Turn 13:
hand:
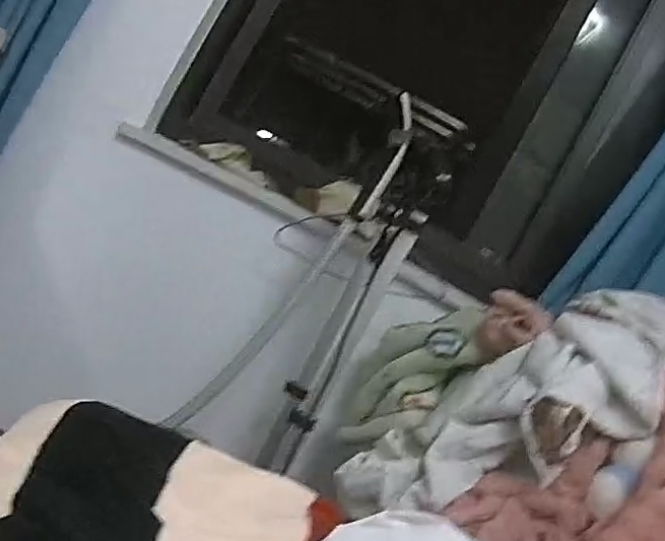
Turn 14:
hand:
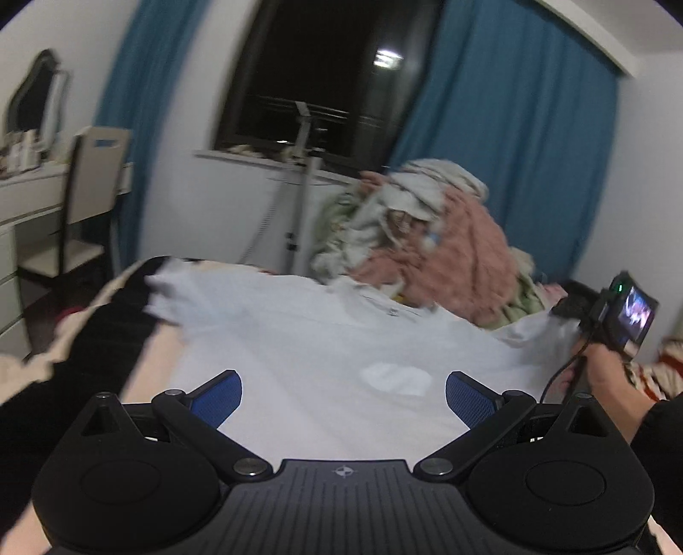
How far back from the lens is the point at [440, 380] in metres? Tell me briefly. Maybe 0.46 meters.
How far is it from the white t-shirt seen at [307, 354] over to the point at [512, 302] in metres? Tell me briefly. The distance is about 1.17 meters.
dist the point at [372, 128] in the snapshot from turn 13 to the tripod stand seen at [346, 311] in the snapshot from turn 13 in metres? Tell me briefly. Somewhere around 0.59 meters.
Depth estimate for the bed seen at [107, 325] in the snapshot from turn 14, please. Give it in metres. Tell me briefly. Somewhere near 0.30 meters.
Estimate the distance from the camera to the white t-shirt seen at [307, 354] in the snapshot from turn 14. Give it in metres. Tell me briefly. It's 0.42 meters away.
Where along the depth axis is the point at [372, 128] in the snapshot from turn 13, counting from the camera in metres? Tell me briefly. That's 1.85 meters.
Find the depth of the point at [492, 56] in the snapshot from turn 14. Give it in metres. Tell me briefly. Its depth is about 1.24 meters.
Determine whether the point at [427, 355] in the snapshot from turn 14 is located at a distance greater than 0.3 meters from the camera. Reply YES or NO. YES
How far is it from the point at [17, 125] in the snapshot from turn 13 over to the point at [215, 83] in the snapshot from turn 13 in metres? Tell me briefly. My estimate is 0.49 meters.
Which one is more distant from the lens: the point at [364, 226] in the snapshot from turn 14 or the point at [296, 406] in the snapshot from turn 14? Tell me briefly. Probably the point at [364, 226] in the snapshot from turn 14.
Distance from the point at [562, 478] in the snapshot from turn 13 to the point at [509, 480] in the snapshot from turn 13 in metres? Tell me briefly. About 0.09 meters apart.
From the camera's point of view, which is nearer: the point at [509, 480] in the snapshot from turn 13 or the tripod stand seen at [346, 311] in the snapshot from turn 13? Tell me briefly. the point at [509, 480] in the snapshot from turn 13
